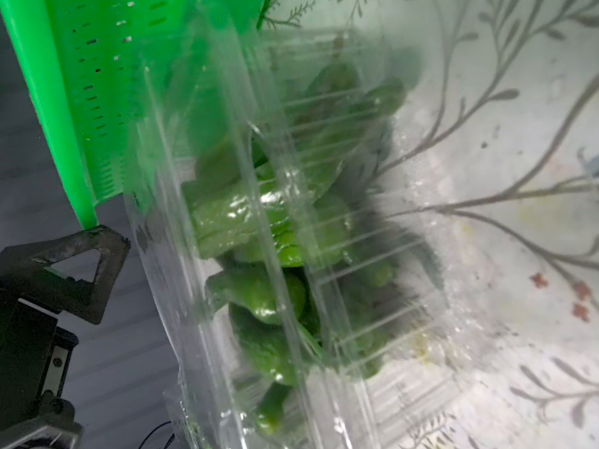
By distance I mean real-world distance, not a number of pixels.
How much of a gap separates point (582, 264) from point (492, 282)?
2.6 centimetres

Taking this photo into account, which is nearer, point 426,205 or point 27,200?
point 426,205

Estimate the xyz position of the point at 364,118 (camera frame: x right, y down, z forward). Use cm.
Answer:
(1.9, -3.0, 14.4)

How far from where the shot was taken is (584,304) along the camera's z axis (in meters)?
0.108

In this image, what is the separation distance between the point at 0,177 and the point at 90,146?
1.829 feet

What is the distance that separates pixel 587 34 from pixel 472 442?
119 mm

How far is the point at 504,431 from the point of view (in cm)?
14.0

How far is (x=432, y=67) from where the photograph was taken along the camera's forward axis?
130 millimetres

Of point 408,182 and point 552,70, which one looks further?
point 408,182

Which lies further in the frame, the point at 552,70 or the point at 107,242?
the point at 107,242

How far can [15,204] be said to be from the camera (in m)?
0.648

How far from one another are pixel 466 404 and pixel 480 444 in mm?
13

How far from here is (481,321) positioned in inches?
5.39

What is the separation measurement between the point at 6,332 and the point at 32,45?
165 mm

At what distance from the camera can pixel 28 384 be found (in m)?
0.222

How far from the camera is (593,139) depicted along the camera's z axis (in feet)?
0.322

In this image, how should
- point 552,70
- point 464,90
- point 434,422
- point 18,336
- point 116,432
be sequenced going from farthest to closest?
1. point 116,432
2. point 18,336
3. point 434,422
4. point 464,90
5. point 552,70

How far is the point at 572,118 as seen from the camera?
0.101 m

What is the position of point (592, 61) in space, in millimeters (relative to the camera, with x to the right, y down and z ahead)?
(56, -29, 95)

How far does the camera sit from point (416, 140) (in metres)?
0.141

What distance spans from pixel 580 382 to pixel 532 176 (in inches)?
1.88

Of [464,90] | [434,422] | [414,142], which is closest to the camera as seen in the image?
[464,90]

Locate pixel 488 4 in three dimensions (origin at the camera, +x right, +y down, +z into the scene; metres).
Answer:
(0.043, -0.047, 0.111)
